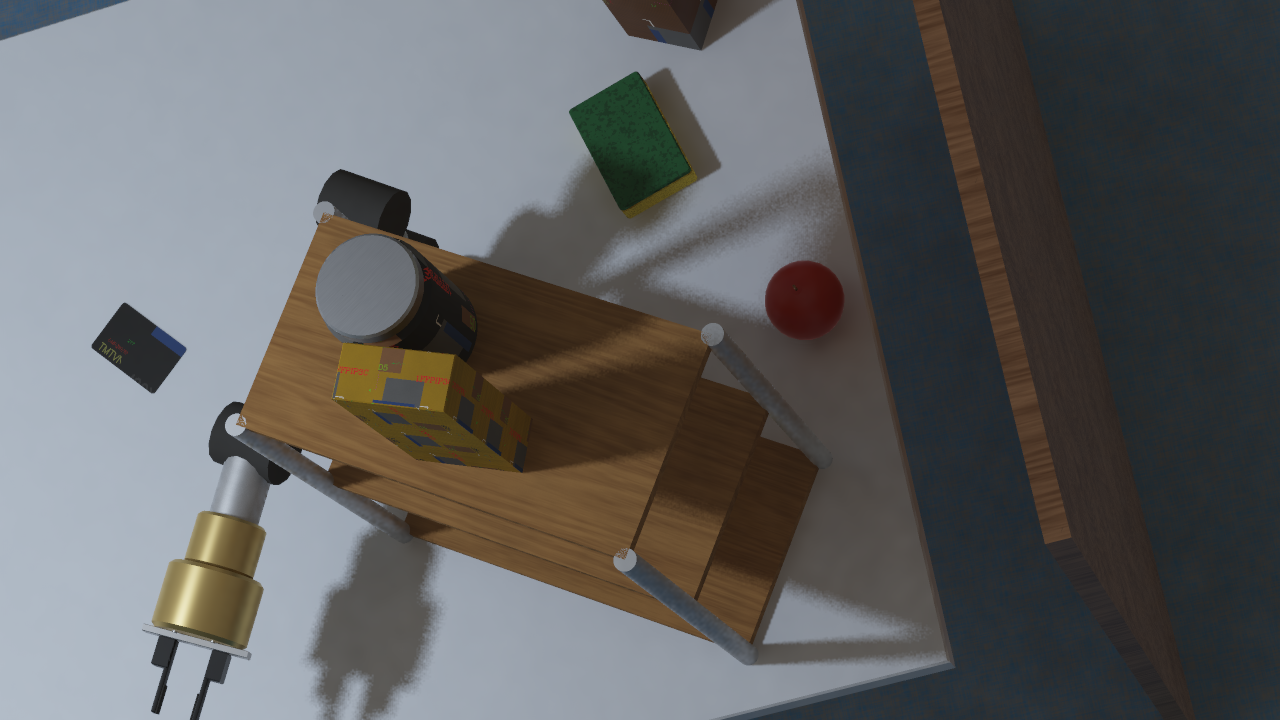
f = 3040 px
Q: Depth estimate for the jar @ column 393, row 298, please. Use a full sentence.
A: The jar @ column 393, row 298 lies at roughly 7.4 ft from the camera.
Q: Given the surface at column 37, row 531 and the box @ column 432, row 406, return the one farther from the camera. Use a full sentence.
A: Of the surface at column 37, row 531 and the box @ column 432, row 406, the camera is farther from the surface at column 37, row 531.
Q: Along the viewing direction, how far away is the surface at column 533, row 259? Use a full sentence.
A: The image puts the surface at column 533, row 259 at a depth of 9.2 ft.
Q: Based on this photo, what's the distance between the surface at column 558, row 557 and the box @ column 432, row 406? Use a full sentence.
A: As the crow flies, the surface at column 558, row 557 to the box @ column 432, row 406 is 1.2 ft.
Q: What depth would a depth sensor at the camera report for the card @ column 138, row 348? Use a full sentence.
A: The card @ column 138, row 348 appears at a camera distance of 9.5 ft.
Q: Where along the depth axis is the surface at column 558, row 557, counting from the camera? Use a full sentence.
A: The depth of the surface at column 558, row 557 is 8.2 ft.
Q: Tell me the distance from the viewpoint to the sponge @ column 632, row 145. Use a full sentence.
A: The distance between the lens and the sponge @ column 632, row 145 is 9.1 ft.
